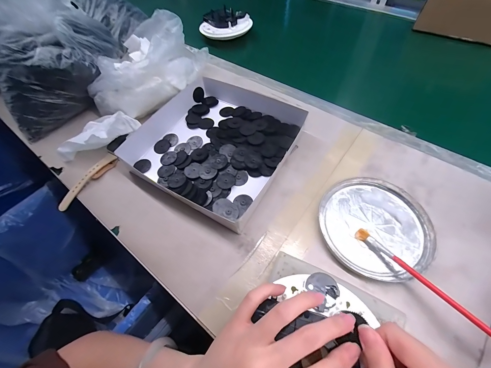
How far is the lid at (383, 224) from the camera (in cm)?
27.2
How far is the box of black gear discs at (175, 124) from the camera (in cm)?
34.2
